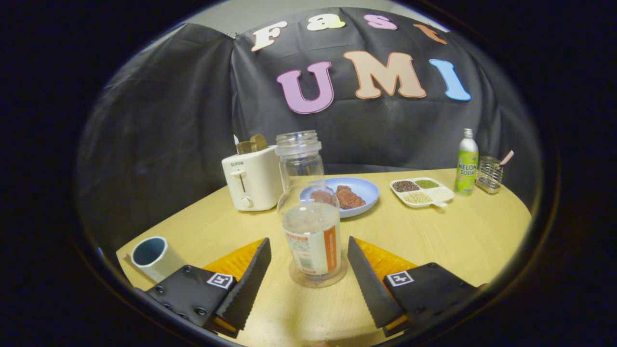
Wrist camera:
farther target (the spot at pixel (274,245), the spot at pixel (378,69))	the spot at pixel (378,69)
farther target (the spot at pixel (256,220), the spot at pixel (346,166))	the spot at pixel (346,166)
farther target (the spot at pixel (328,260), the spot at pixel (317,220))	the spot at pixel (328,260)
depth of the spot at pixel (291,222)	0.13 m
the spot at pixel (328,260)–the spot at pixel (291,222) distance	0.07 m
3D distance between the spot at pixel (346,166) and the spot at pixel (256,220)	0.56 m
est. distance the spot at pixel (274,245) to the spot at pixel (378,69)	0.90 m
